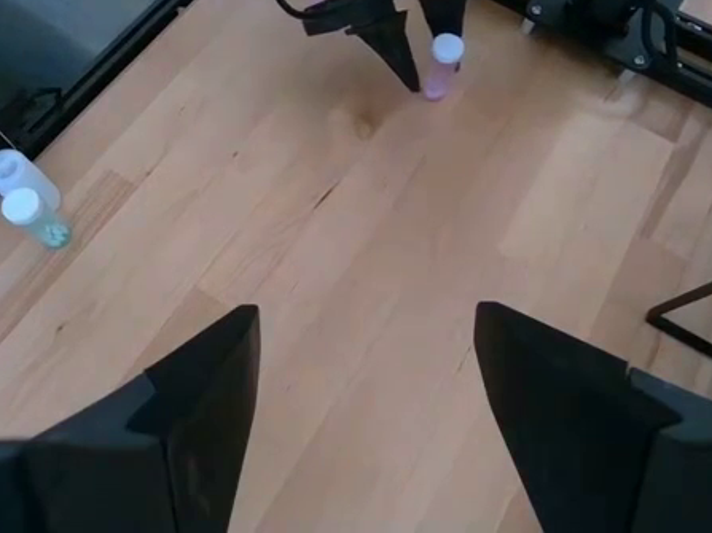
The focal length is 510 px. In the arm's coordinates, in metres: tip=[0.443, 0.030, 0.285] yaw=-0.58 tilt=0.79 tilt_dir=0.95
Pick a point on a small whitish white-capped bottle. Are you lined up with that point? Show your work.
Small whitish white-capped bottle: pixel (29, 213)
Going straight down, the gripper lands at: (324, 434)
Offset right in the image ≈ -0.216 m
Offset up in the image ≈ 0.143 m
Image right, in the arm's axes = (cos(yaw), sin(yaw)) = (cos(-0.58), sin(-0.58)) = (0.836, -0.548)
Image up, in the arm's axes = (-sin(yaw), cos(yaw)) = (0.548, 0.836)
Move = offset right × image right + offset up × image up = -0.216 × (0.836, -0.548) + 0.143 × (0.548, 0.836) = (-0.102, 0.238) m
Target = tip + move = (0.443, 0.030) + (-0.102, 0.238) = (0.341, 0.268) m
Distance to move = √((-0.102)² + 0.238²) = 0.259 m
Lined up (within 0.02 m)? 0.259 ≥ 0.02, so no
